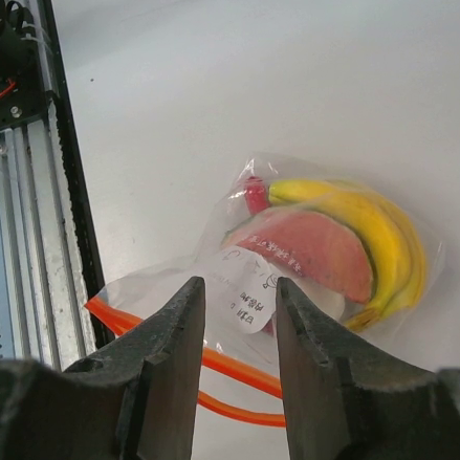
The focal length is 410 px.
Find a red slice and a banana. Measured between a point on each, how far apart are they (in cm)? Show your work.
Red slice: pixel (298, 239), depth ≈ 38.1 cm
Banana: pixel (356, 207), depth ≈ 36.7 cm
Offset in the image plane ≈ 5.8 cm
Depth offset = 38.1 - 36.7 = 1.4 cm
Distance = √(offset in the image plane² + depth offset²) = √(5.8² + 1.4²) = 6.0 cm
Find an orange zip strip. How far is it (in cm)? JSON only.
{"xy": [118, 322], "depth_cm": 30.3}
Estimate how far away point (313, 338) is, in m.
0.09
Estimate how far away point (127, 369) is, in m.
0.07
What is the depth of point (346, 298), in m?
0.38
